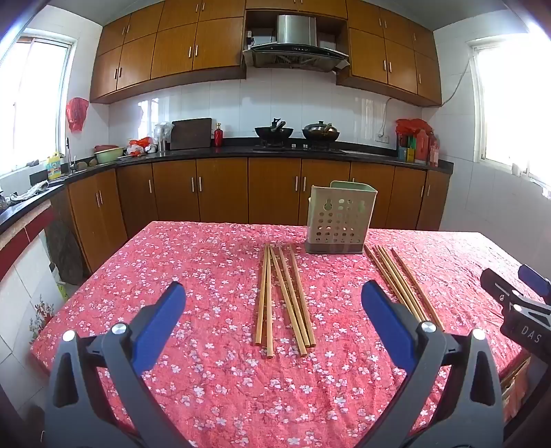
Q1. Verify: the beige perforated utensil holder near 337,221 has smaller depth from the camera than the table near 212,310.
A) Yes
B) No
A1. B

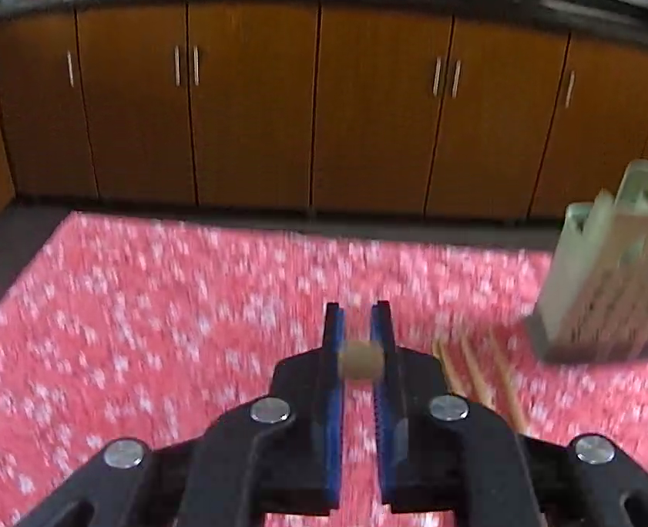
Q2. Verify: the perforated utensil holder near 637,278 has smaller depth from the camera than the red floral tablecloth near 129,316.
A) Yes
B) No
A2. A

